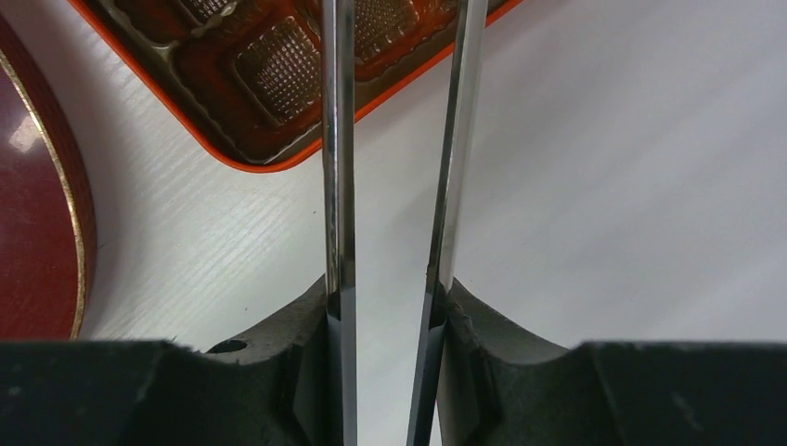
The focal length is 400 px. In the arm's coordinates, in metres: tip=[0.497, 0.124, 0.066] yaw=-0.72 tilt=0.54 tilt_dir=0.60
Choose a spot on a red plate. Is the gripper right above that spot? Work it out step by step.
Red plate: pixel (47, 223)
Going straight down, the gripper lands at: (372, 220)
Gap right in the image ≈ -0.146 m
Gap up in the image ≈ 0.006 m
Image right, in the arm's axes = (cos(yaw), sin(yaw)) = (cos(-0.72), sin(-0.72)) = (0.752, -0.659)
Image up, in the arm's axes = (-sin(yaw), cos(yaw)) = (0.659, 0.752)
Move = gap right * image right + gap up * image up = -0.146 * (0.752, -0.659) + 0.006 * (0.659, 0.752) = (-0.106, 0.101) m
New position = tip + move = (0.497, 0.124) + (-0.106, 0.101) = (0.391, 0.225) m
Distance to move = sqrt((-0.106)^2 + 0.101^2) = 0.146 m
Lined up (within 0.02 m)? 0.146 >= 0.02, so no
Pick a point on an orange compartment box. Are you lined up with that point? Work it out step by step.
Orange compartment box: pixel (222, 55)
Going straight down, the gripper lands at: (372, 220)
Gap right in the image ≈ -0.059 m
Gap up in the image ≈ 0.075 m
Image right, in the arm's axes = (cos(yaw), sin(yaw)) = (cos(-0.72), sin(-0.72)) = (0.752, -0.659)
Image up, in the arm's axes = (-sin(yaw), cos(yaw)) = (0.659, 0.752)
Move = gap right * image right + gap up * image up = -0.059 * (0.752, -0.659) + 0.075 * (0.659, 0.752) = (0.005, 0.095) m
New position = tip + move = (0.497, 0.124) + (0.005, 0.095) = (0.502, 0.219) m
Distance to move = sqrt(0.005^2 + 0.095^2) = 0.095 m
Lined up (within 0.02 m)? 0.095 >= 0.02, so no
